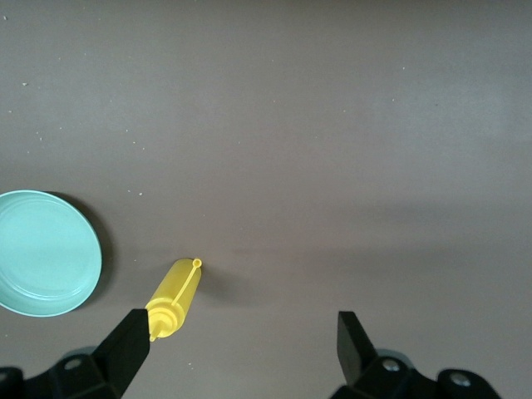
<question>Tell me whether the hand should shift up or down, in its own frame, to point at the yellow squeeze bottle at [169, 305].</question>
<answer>Down.</answer>
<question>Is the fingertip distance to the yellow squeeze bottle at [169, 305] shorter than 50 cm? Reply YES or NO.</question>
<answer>YES.</answer>
